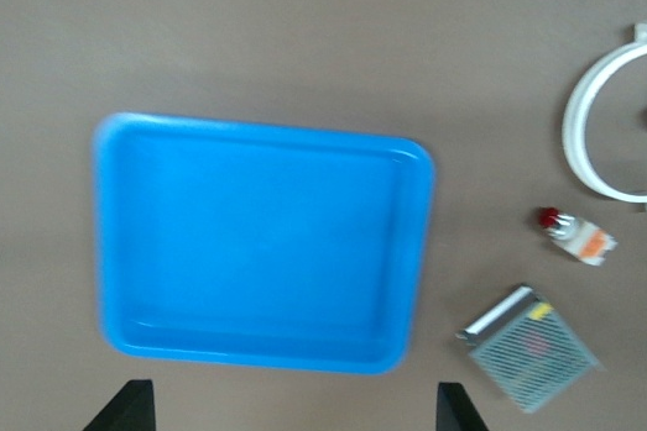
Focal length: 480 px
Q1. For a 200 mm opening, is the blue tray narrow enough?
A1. nope

